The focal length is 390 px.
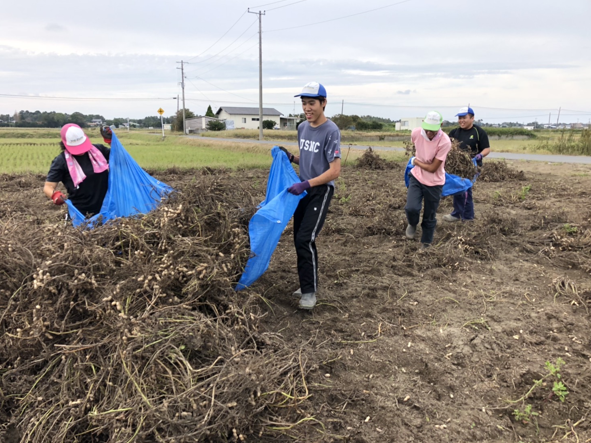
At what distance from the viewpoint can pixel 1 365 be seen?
240 centimetres

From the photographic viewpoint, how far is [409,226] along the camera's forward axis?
5337 mm

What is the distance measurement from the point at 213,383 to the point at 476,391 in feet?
5.57

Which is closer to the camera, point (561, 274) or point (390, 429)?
point (390, 429)

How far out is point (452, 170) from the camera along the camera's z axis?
776 cm

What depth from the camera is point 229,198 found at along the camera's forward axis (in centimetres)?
319

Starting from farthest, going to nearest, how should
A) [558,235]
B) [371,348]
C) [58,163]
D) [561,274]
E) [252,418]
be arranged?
[558,235] > [561,274] > [58,163] > [371,348] > [252,418]

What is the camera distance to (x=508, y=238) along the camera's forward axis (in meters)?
5.41

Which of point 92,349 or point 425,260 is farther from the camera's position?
point 425,260

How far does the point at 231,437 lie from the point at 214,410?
0.25 metres

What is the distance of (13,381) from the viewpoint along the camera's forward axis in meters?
2.36

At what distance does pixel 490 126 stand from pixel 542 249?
49043 millimetres

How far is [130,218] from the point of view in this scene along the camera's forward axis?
296cm

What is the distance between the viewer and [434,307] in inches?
140

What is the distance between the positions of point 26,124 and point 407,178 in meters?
65.6

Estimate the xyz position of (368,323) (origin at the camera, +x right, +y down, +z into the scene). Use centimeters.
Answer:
(61, 86, 326)

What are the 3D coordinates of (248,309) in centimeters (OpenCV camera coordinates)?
(-33, 61, 271)

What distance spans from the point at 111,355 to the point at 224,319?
721 millimetres

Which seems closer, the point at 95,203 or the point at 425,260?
the point at 95,203

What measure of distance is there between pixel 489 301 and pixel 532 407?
137 cm

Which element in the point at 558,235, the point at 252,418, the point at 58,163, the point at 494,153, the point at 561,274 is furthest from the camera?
the point at 494,153

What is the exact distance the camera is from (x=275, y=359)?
2.45 m

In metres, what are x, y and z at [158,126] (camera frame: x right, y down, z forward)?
(-28.09, -19.51, 79.33)
